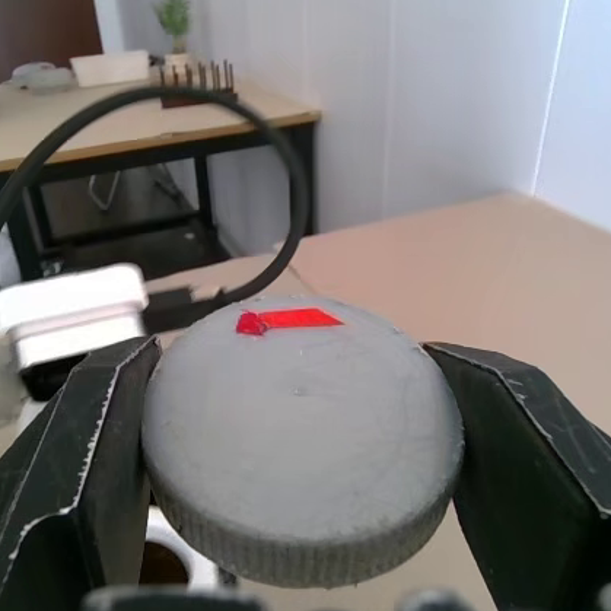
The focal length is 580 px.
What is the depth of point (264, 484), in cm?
7.4
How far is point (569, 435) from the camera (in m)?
0.066
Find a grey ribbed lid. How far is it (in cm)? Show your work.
Pixel: (304, 448)
Edges: (143, 441), (461, 441)
Size in pixels = 461 − 143 = 318 px
Physical size ≈ 4.5 cm
Distance from the camera = focal length × physical size / size in pixels = 580 × 4.5 / 318 = 8.2 cm
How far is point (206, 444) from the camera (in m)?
0.079
